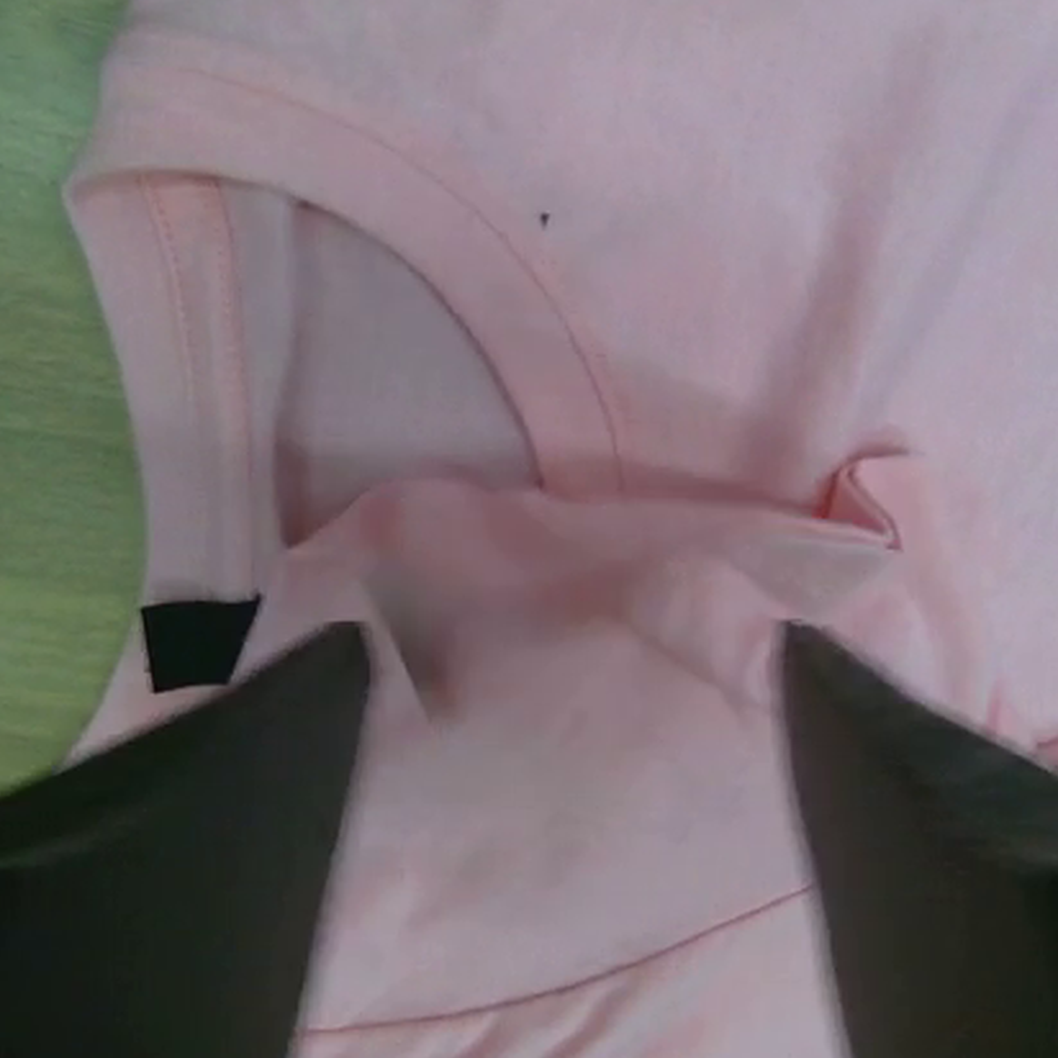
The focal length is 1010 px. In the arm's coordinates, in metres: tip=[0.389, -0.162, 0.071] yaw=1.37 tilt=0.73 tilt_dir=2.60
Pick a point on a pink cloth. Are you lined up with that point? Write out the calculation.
Pink cloth: pixel (615, 288)
Where the gripper would land if it went straight down: (519, 574)
Gap right in the picture ~ 0.022 m
Gap up in the picture ~ 0.052 m
Picture right, in the arm's axes = (cos(yaw), sin(yaw)) = (cos(1.37), sin(1.37)) = (0.199, 0.980)
Picture up, in the arm's axes = (-sin(yaw), cos(yaw)) = (-0.980, 0.199)
Move = gap right * picture right + gap up * picture up = 0.022 * (0.199, 0.980) + 0.052 * (-0.980, 0.199) = (-0.047, 0.032) m
Target = tip + move = (0.389, -0.162) + (-0.047, 0.032) = (0.342, -0.130) m
Length of the move = sqrt((-0.047)**2 + 0.032**2) = 0.057 m
Lined up (within 0.02 m)? 0.057 >= 0.02, so no
